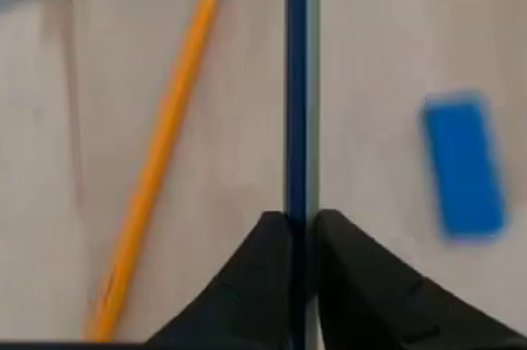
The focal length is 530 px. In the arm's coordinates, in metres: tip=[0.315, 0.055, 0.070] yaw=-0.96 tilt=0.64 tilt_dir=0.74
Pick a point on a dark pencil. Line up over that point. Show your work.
Dark pencil: pixel (297, 58)
Going straight down, the gripper lands at: (297, 257)
Offset right in the image ≈ 0.000 m
Offset up in the image ≈ 0.030 m
Image right, in the arm's axes = (cos(yaw), sin(yaw)) = (cos(-0.96), sin(-0.96)) = (0.574, -0.819)
Image up, in the arm's axes = (-sin(yaw), cos(yaw)) = (0.819, 0.574)
Move = offset right × image right + offset up × image up = 0.000 × (0.574, -0.819) + 0.030 × (0.819, 0.574) = (0.025, 0.017) m
New position = tip + move = (0.315, 0.055) + (0.025, 0.017) = (0.340, 0.072) m
Length of the move = √(0.025² + 0.017²) = 0.030 m
Lined up before the move (within 0.02 m)? 0.030 ≥ 0.02, so no
